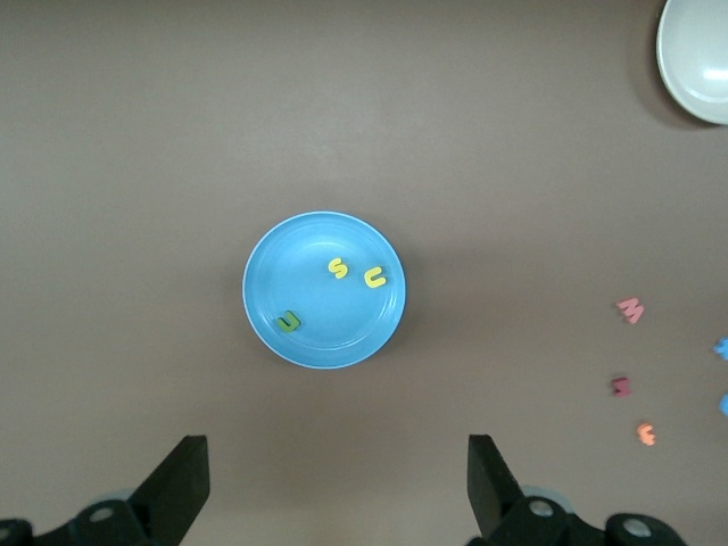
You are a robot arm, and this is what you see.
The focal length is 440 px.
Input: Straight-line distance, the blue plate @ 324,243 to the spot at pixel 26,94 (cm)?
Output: 38.5 centimetres
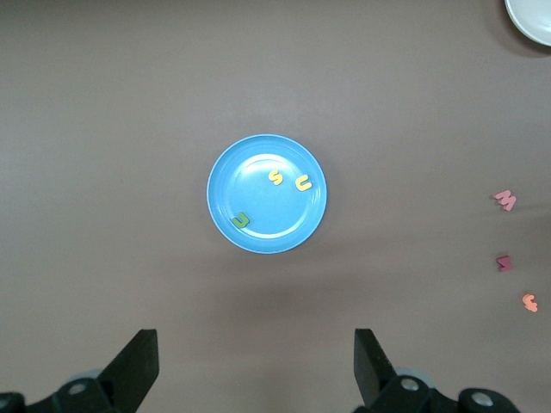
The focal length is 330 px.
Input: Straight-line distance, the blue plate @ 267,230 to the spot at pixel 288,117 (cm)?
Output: 19.4 centimetres
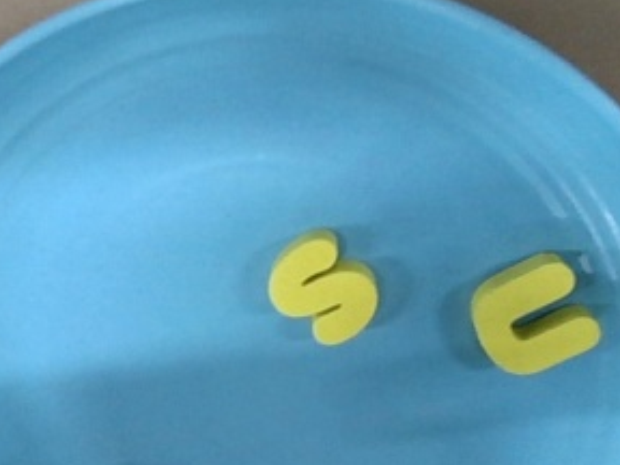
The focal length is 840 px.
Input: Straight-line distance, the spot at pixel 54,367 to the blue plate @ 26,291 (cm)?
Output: 2.1 centimetres
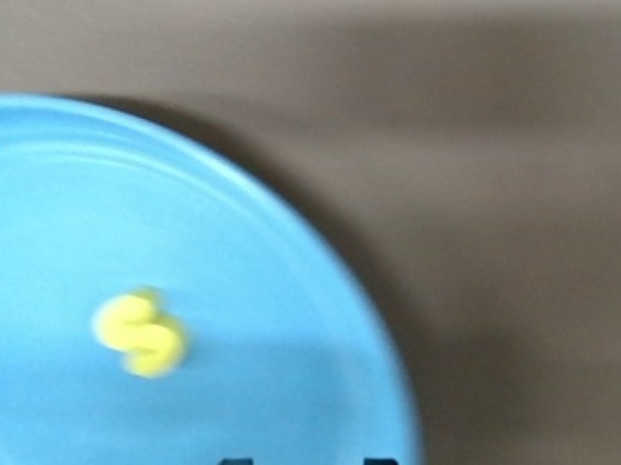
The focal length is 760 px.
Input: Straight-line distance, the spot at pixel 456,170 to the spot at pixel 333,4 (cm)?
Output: 5.3 centimetres
